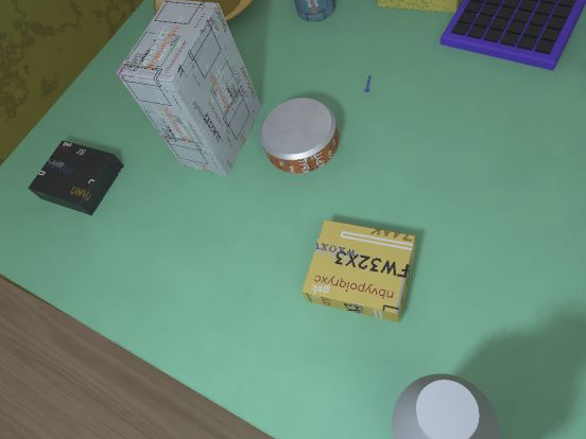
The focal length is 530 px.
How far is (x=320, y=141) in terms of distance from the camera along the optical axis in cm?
55.0

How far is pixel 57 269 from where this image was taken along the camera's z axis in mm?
591

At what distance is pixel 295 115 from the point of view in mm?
575

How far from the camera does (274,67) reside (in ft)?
2.191

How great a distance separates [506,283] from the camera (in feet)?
1.548

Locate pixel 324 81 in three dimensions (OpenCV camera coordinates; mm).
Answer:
(38, -169, 637)

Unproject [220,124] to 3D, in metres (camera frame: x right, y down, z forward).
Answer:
(-0.078, -0.101, 0.559)

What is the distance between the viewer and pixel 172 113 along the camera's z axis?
518 mm

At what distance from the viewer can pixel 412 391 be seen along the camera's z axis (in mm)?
312

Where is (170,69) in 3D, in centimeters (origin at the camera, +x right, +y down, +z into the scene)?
(-11.1, -13.6, 47.3)

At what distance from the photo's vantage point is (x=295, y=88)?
64.2cm

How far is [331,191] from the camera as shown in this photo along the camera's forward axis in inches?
22.03
